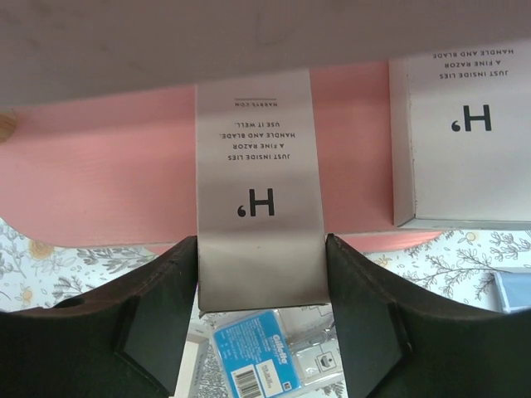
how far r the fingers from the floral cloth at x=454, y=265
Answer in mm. 277 mm
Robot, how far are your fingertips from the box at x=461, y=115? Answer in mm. 104 mm
